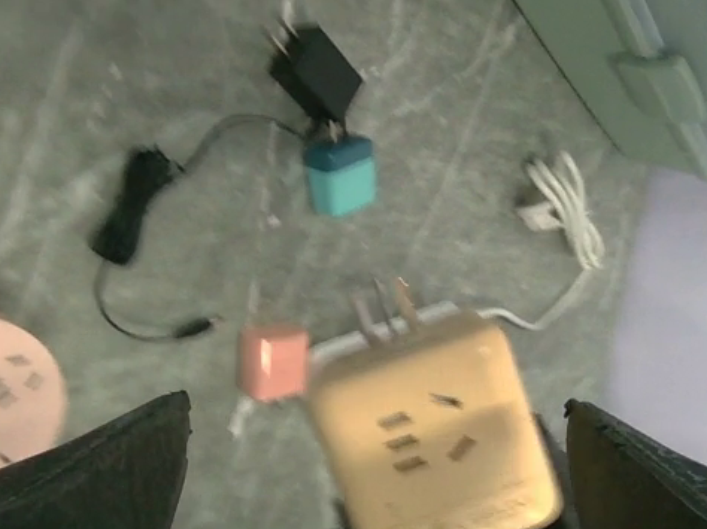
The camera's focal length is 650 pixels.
Q1. Which statement about distance from the camera is false: the teal charger is nearer or the tan plug adapter is nearer?
1) the teal charger is nearer
2) the tan plug adapter is nearer
A1. 1

Q2. If a second camera were placed far out along the first camera's view direction, facing back at it, which object would it see as closer, the teal charger or the tan plug adapter?
1) the teal charger
2) the tan plug adapter
A2. 1

